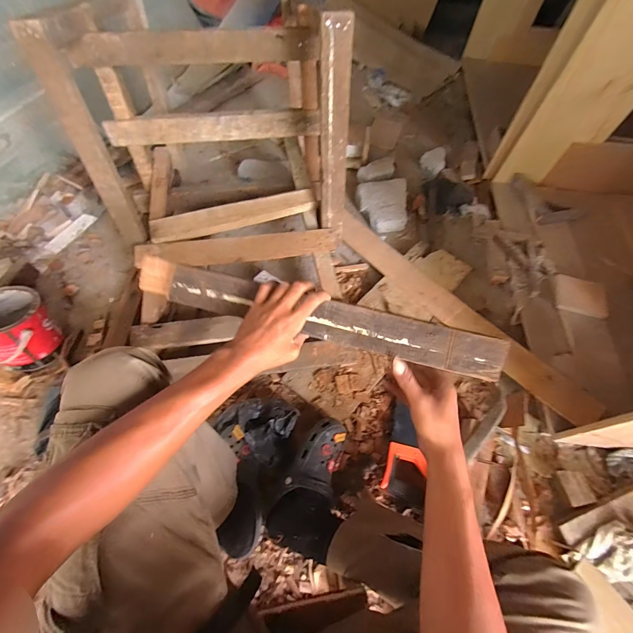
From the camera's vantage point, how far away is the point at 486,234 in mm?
1066

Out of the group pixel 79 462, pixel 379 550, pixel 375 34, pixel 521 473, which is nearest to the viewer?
pixel 79 462

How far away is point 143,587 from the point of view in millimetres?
331

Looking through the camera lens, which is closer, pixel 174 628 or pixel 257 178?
pixel 174 628

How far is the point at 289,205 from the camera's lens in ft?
2.81

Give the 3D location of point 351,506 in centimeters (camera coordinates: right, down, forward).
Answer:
(7.7, 41.3, 69.4)

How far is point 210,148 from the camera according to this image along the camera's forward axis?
4.349ft

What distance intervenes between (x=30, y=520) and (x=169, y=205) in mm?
872

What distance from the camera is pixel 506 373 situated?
0.86 meters

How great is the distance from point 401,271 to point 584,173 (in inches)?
31.42

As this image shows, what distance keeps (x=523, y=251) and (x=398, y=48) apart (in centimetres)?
148.9

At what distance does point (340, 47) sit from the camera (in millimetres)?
599

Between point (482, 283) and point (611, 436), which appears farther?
point (482, 283)

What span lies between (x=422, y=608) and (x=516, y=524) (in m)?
0.46

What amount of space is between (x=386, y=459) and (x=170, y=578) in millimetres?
508

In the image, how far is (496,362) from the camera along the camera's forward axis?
0.42 m

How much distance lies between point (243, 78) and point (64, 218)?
115.1cm

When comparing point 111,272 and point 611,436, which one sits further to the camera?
point 111,272

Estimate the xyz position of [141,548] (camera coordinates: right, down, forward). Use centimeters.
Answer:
(-18.7, 24.7, 33.9)

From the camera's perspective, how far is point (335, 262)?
1.05 metres

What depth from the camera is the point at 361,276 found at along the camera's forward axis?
3.301 feet

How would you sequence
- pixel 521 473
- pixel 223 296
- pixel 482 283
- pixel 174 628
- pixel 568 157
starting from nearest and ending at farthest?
pixel 174 628 < pixel 223 296 < pixel 521 473 < pixel 482 283 < pixel 568 157

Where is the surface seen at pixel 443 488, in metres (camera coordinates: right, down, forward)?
(0.149, 0.203, 0.374)
